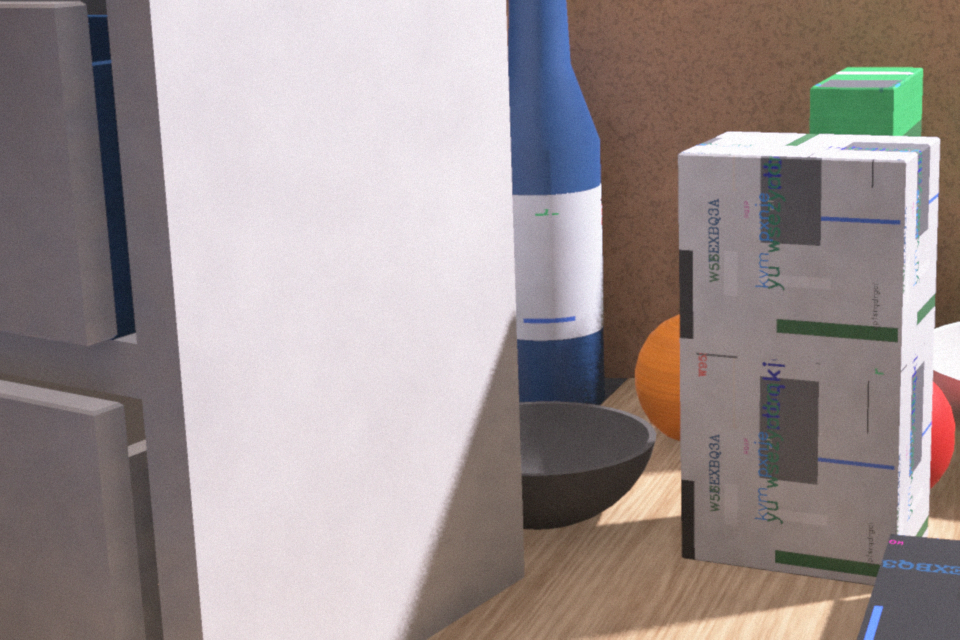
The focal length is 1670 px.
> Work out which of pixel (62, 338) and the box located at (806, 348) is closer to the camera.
pixel (62, 338)
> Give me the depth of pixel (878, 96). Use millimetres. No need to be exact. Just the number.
752
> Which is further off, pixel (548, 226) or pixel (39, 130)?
pixel (548, 226)
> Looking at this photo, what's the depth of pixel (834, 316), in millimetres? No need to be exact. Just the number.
620
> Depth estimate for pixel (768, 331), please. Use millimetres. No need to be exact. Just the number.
633
